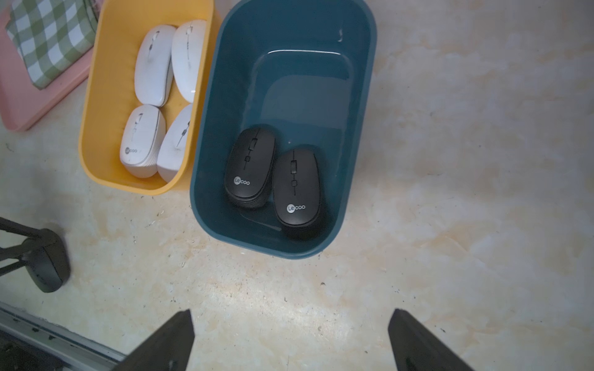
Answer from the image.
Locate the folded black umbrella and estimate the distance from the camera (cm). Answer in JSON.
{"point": null, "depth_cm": null}

Need depth of the point at (199, 118) from the camera. I need it in cm. Answer in JSON.
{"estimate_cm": 22.7}

How much distance lies between the yellow box near (106, 96) and the point at (442, 14), point to point in cm? Answer in JSON.
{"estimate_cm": 41.3}

Can you tell how far the point at (418, 260) is from the camera in cm? Answer in JSON.
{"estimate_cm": 22.8}

Locate the blue box and estimate the distance from the camera (cm). Answer in JSON.
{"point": [208, 144], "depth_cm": 22.8}

